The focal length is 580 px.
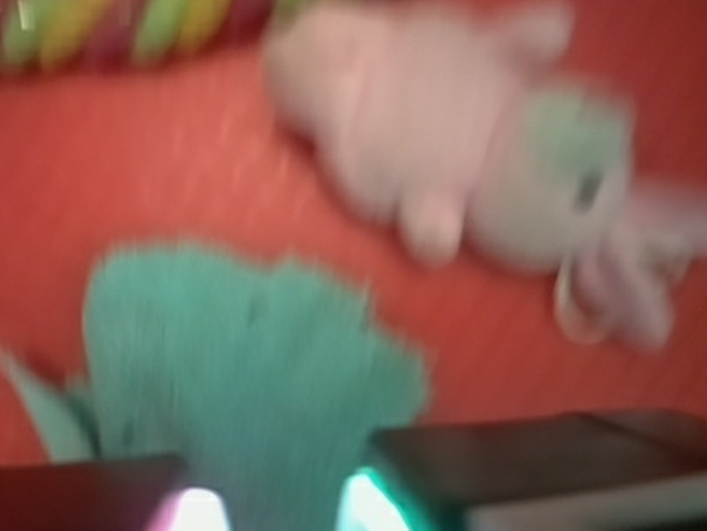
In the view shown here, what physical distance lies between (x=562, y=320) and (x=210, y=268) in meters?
0.09

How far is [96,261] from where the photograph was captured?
0.13 m

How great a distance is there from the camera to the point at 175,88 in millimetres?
133

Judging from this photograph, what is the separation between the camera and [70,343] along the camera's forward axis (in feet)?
0.44

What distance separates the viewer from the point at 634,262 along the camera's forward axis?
0.420ft

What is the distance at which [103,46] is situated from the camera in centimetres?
12.2

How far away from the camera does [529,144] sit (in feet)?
0.35

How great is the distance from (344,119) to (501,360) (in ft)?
0.24

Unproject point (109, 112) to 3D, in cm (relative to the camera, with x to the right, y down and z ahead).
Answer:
(-5.7, -3.6, 13.2)

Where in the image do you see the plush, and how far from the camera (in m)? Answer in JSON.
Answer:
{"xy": [461, 145], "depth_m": 0.109}

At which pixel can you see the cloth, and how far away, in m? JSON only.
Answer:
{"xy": [243, 371], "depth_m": 0.132}

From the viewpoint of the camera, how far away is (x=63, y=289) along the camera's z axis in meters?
0.13

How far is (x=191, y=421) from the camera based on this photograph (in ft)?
0.43

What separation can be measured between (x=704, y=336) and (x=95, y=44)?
0.16 meters

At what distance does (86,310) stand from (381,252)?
0.07 meters

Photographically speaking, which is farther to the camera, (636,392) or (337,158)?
(636,392)

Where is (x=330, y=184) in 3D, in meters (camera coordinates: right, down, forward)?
(-0.005, -0.019, 0.138)

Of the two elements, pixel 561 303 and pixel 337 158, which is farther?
pixel 561 303
